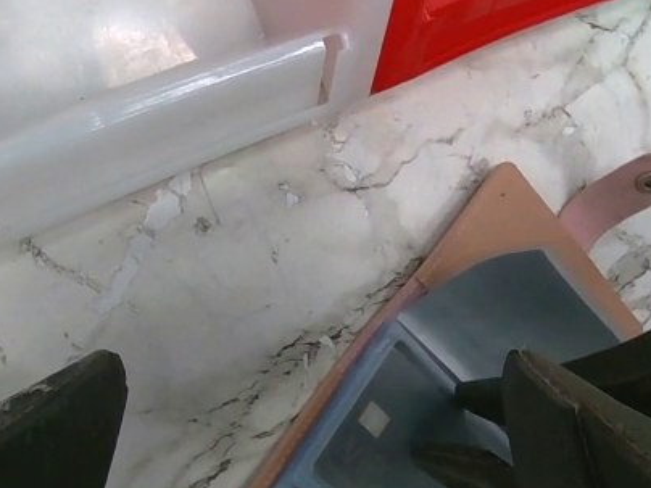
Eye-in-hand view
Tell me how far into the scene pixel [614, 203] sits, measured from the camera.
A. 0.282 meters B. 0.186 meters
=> A
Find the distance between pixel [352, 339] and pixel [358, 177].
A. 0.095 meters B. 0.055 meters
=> B
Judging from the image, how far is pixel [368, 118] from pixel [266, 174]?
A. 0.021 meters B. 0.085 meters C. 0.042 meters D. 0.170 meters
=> C
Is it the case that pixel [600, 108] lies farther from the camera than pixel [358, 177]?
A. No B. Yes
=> B
